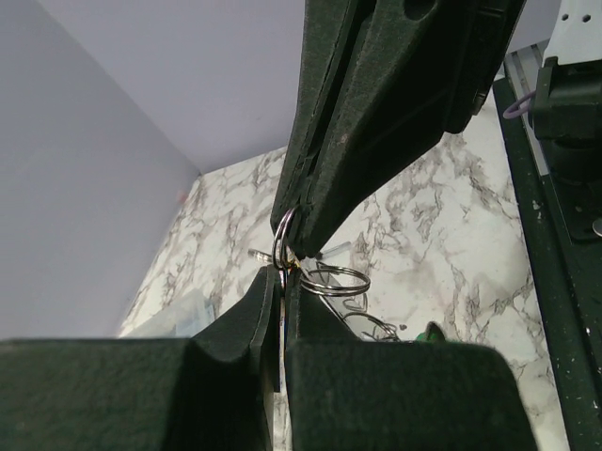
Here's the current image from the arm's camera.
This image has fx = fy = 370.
Operator: Tell me which of pixel x=276, y=303 and pixel x=358, y=303 is more distant from the lens.
Robot: Comparing how far pixel x=276, y=303 and pixel x=358, y=303 are from the camera, the farther is pixel x=358, y=303.
Operator: Less than 1000 mm from the camera: is that where pixel x=522, y=209 is? True or false?
Robot: True.
Operator: How far off is pixel x=226, y=320 from whoever took this picture?
Robot: Pixel x=226, y=320 is at a depth of 91 mm.
Operator: How much distance separates the camera from pixel x=14, y=73?
Robot: Pixel x=14, y=73 lies at roughly 639 mm from the camera.
Operator: What distance separates pixel x=545, y=77 from the camera?
Robot: The z-distance from the camera to pixel x=545, y=77 is 349 mm.
